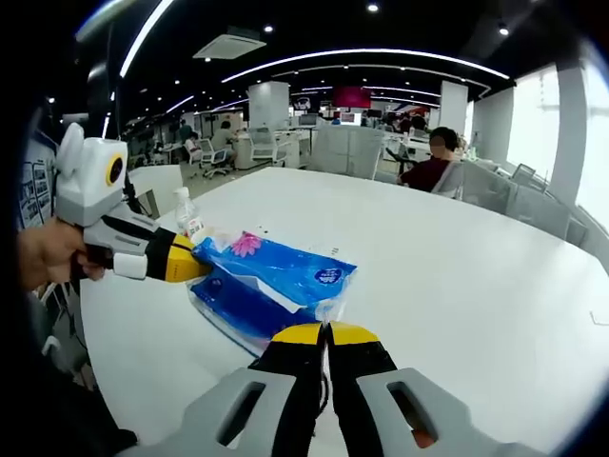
Is it the point at <322, 159> or the point at <167, 233> that's farther from the camera? Reply in plain English.
Answer: That's the point at <322, 159>.
Which one's nearer, the white table at <457, 275> or the point at <381, 367>? Reply in plain English.
Answer: It looks like the point at <381, 367> is nearer.
I want to know how far the point at <166, 309> is from the camera. I need it in m. Reply in plain English.
Answer: It's 0.298 m away.
Between the point at <165, 206> and the white table at <457, 275>, what's the distance in m? Reply in plain English.
Answer: 2.510 m or so.
Depth estimate for the point at <183, 131>, please. I need it in m. Reply in plain English.
Answer: Its depth is about 3.752 m.
dist the point at <167, 233> to the point at <183, 131> in m? Reply in plain English.
Answer: 5.507 m
For the log: distance between the point at <322, 159> and the point at <381, 367> in m? Reply in plain English.
Answer: 1.285 m
Work out how far the point at <249, 208> is from the camera's viewpoint. I need it in m. Reply in plain English.
Answer: About 0.632 m.
